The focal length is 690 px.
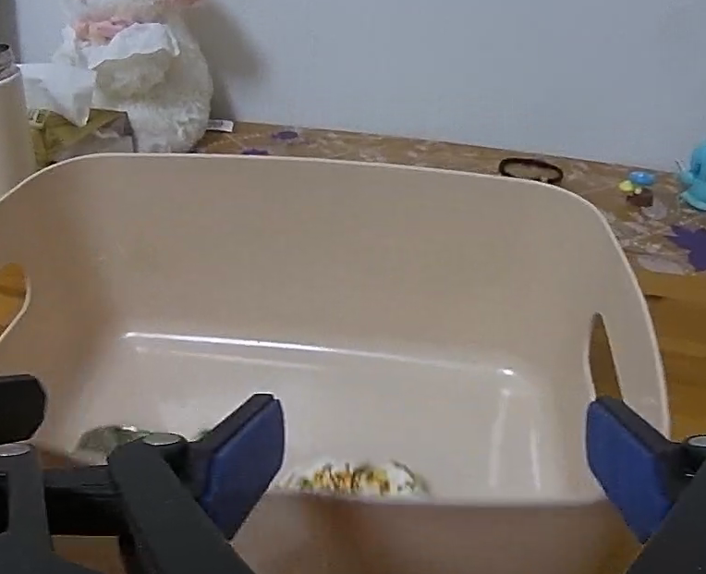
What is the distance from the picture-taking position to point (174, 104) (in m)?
0.61

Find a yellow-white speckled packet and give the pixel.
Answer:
(358, 476)

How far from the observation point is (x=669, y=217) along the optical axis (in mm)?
547

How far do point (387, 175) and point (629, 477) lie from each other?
0.25m

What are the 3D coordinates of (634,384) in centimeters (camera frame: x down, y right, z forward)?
(3.7, 10.1, 23.3)

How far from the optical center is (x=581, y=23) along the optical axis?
0.57 m

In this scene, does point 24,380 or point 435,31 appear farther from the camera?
point 435,31

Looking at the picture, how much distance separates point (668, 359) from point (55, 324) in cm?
36.6

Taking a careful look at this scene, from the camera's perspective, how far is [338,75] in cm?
66.3

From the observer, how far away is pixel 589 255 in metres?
0.31

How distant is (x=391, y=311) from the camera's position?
0.38m

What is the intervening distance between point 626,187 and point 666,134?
105mm

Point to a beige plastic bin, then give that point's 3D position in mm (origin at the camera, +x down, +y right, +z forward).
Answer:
(302, 229), at (-30, -27, 365)

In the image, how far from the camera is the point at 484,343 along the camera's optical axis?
377 mm

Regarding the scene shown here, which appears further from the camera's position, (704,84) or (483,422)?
(704,84)

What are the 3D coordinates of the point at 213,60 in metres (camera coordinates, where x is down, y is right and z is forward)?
(-0.233, -0.150, 0.683)

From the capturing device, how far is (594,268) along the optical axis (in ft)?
0.99

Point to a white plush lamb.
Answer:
(136, 35)

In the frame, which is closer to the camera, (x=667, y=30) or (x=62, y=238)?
(x=62, y=238)

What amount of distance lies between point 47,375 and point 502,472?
246mm
